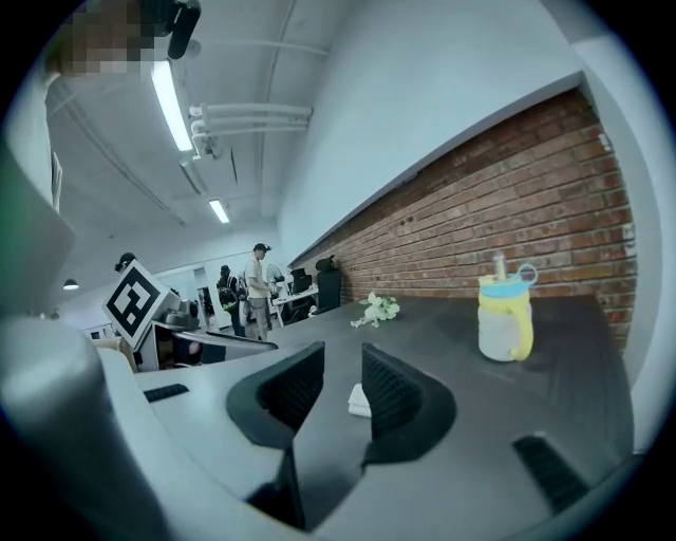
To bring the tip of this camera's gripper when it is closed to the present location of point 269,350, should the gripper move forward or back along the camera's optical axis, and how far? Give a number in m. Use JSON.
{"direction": "forward", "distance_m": 0.044}

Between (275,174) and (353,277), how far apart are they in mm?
2584

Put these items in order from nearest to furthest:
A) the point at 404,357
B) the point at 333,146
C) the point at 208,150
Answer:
the point at 404,357 → the point at 333,146 → the point at 208,150

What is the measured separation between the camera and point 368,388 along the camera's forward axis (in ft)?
0.307

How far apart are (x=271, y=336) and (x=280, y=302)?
1.394 metres

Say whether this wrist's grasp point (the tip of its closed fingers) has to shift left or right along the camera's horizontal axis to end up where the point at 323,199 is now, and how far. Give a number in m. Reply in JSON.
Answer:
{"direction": "left", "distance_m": 0.156}

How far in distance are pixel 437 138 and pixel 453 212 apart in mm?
354

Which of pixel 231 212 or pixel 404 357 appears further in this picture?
pixel 231 212

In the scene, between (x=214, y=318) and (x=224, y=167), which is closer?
(x=224, y=167)

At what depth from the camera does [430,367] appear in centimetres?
29.7

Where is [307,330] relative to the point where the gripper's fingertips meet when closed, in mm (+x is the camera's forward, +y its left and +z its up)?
(643, 148, -254)

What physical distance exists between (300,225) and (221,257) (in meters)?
3.126

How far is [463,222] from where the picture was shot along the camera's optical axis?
0.637 m

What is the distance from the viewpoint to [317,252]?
2.435 metres

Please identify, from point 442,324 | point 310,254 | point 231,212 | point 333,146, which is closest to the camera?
point 442,324

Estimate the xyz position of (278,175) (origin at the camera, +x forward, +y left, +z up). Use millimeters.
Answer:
(2785, 1205, 1817)

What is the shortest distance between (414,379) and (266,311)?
2.569 meters

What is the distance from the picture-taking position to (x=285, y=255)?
166.91 inches

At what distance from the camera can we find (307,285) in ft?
8.634

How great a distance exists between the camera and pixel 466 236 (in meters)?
0.639

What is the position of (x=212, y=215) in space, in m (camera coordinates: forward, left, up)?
(3.552, 3.434, 1.438)

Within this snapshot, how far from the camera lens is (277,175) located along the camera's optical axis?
277.8 cm

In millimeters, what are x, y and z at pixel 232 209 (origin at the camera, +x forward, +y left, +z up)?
(3535, 2741, 1500)

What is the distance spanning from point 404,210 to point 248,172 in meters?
3.030

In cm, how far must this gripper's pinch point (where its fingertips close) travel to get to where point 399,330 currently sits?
49.7

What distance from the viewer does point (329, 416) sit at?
9.27 inches

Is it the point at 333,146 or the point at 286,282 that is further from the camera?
the point at 286,282
